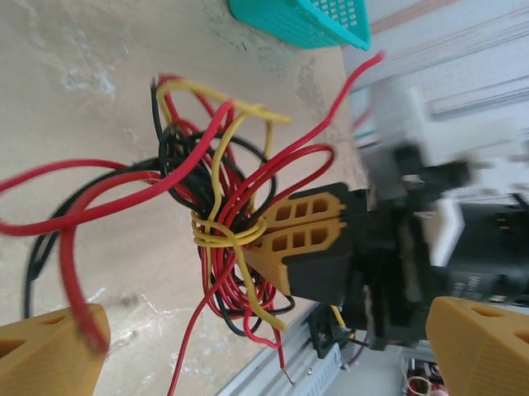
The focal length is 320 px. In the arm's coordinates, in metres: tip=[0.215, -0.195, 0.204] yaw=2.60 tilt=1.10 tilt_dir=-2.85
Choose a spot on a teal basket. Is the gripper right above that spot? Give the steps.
Teal basket: at (307, 24)
Going straight down, the gripper lands at: (28, 293)
Offset right in the image ≈ 0.224 m
Offset up in the image ≈ 0.328 m
Image right, in the arm's axes = (cos(yaw), sin(yaw)) = (cos(2.60), sin(2.60)) = (-0.857, 0.516)
Image up, in the arm's axes = (-sin(yaw), cos(yaw)) = (-0.516, -0.857)
Move = offset right × image right + offset up × image up = 0.224 × (-0.857, 0.516) + 0.328 × (-0.516, -0.857) = (-0.361, -0.166) m
Target = tip + move = (0.215, -0.195) + (-0.361, -0.166) = (-0.146, -0.361) m
Distance to move = √((-0.361)² + (-0.166)²) = 0.397 m
Lined up (within 0.02 m)? 0.397 ≥ 0.02, so no
